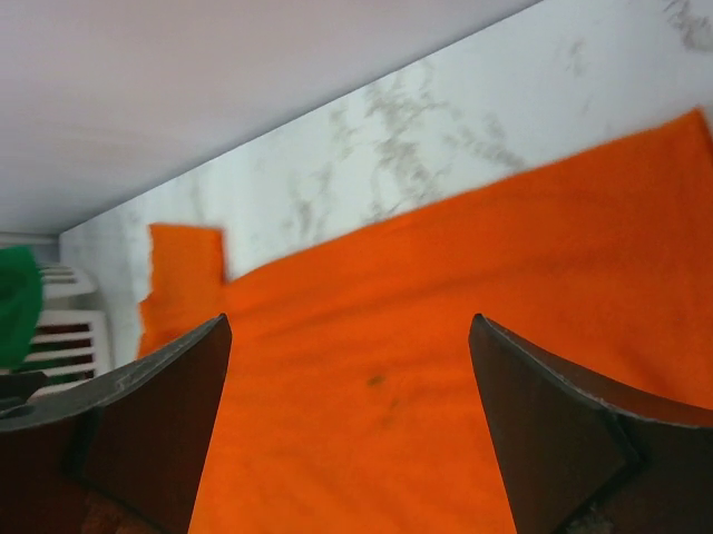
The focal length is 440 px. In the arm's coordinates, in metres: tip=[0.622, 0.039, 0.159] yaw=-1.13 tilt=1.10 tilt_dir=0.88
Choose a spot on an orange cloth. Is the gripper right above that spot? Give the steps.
Orange cloth: pixel (352, 431)
Spot straight below the gripper: (500, 316)
Error right in the image ~ -0.119 m
Error up in the image ~ -0.089 m
Image right, in the arm's axes = (cos(yaw), sin(yaw)) = (cos(-1.13), sin(-1.13)) = (0.427, -0.904)
Image up, in the arm's axes = (-sin(yaw), cos(yaw)) = (0.904, 0.427)
Move = error right * image right + error up * image up = -0.119 * (0.427, -0.904) + (-0.089) * (0.904, 0.427) = (-0.131, 0.070) m
Goal = tip + move = (0.622, 0.039) + (-0.131, 0.070) = (0.491, 0.109) m
Distance to move = sqrt((-0.131)**2 + 0.070**2) = 0.149 m
Lined up (within 0.02 m)? 0.149 >= 0.02, so no
